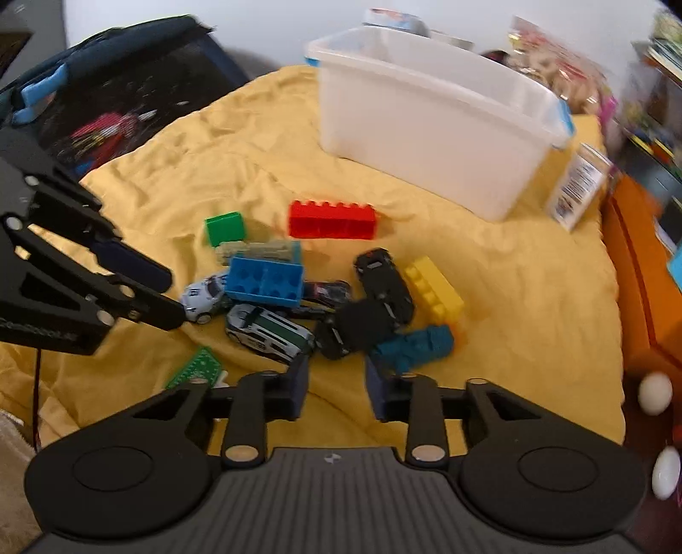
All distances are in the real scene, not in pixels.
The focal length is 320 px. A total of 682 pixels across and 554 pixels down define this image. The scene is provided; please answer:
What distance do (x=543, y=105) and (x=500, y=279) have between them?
0.248m

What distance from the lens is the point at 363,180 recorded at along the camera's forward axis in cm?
33.0

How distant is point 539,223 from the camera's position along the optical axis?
0.333 meters

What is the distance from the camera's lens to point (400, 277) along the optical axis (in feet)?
0.766

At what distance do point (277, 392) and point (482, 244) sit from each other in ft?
0.862

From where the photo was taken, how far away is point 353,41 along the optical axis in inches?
12.17

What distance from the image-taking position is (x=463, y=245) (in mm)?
278

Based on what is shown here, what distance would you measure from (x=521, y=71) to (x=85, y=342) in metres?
0.671

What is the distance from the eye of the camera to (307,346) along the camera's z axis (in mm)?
191

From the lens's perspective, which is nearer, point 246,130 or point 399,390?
point 399,390

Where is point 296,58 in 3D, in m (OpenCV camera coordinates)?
(-0.134, -0.688, 0.767)

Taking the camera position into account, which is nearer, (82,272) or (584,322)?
(82,272)

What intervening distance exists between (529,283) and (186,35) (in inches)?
30.42

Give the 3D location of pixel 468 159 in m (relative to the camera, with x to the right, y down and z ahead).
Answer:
(0.126, -0.127, 0.280)

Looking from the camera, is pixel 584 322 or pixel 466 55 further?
pixel 466 55

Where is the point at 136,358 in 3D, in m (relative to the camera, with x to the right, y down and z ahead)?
(-0.140, 0.048, 0.181)

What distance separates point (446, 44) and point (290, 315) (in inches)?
15.36

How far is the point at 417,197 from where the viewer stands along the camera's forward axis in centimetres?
32.5

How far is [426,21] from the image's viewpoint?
539mm

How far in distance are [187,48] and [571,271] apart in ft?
3.041

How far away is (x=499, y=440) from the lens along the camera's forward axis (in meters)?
0.057

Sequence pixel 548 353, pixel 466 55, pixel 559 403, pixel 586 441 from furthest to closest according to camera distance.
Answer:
pixel 466 55, pixel 548 353, pixel 559 403, pixel 586 441

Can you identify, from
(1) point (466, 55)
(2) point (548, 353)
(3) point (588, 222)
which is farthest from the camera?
(3) point (588, 222)
